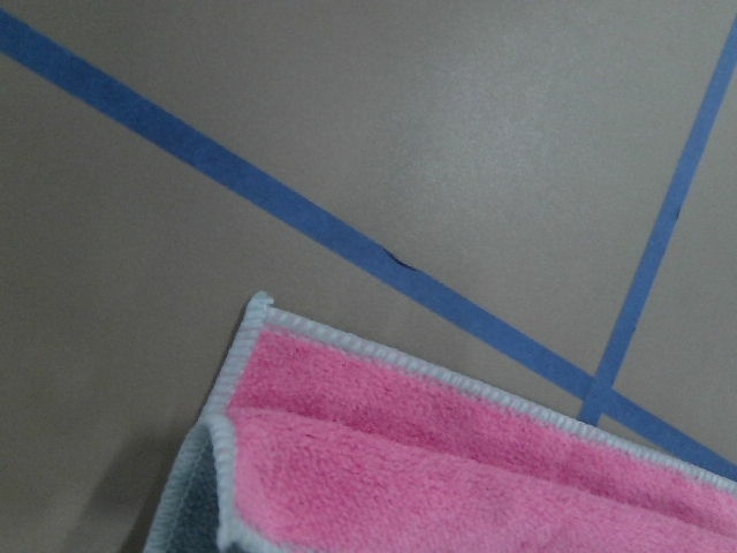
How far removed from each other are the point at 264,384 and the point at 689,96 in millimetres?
211

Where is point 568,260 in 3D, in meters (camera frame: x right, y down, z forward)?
(0.076, -0.007, 0.204)

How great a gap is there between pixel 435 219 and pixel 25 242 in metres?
0.12

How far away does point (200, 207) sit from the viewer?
16.0cm

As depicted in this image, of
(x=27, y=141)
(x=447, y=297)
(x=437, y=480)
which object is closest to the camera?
(x=27, y=141)

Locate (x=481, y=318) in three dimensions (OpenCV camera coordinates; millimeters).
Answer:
(40, 14, 191)

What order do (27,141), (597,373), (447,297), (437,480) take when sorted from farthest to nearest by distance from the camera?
(597,373)
(447,297)
(437,480)
(27,141)

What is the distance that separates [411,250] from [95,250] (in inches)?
3.82

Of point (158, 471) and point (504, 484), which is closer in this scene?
point (158, 471)

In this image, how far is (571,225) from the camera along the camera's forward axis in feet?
0.67

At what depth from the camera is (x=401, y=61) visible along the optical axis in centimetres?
18.2

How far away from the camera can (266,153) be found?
0.546 ft

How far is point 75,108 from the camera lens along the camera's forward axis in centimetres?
14.9

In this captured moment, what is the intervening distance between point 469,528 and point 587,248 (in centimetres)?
11.2

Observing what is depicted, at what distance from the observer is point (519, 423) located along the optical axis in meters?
0.19

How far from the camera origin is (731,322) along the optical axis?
0.762 feet

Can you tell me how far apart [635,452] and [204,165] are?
0.19 metres

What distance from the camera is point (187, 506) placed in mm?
149

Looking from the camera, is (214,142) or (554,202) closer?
(214,142)

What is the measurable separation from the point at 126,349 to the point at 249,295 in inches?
1.48

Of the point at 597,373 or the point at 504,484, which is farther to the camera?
the point at 597,373

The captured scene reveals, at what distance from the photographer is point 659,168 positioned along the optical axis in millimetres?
220

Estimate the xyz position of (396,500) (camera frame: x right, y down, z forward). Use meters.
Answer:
(0.008, 0.064, 0.155)
